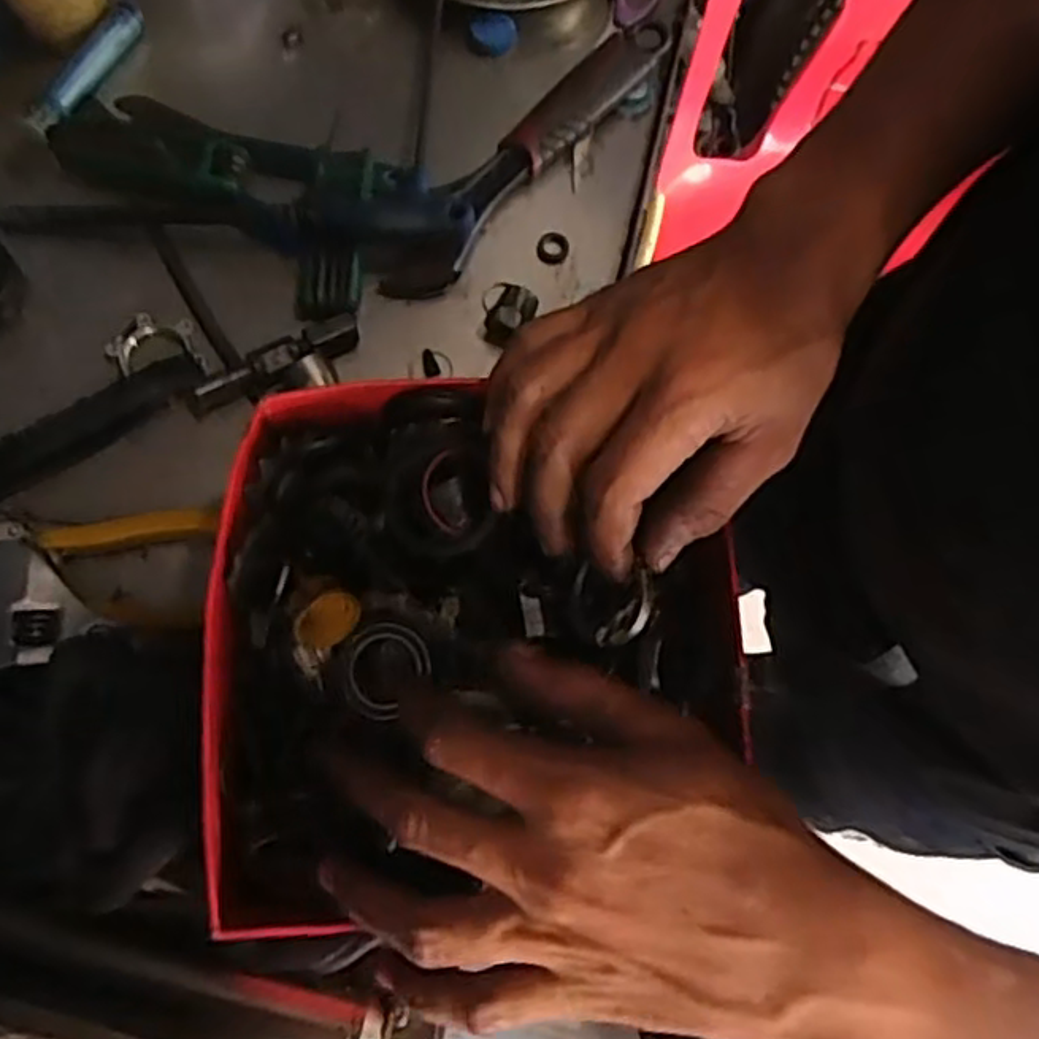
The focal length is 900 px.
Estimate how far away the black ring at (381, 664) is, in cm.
35.8
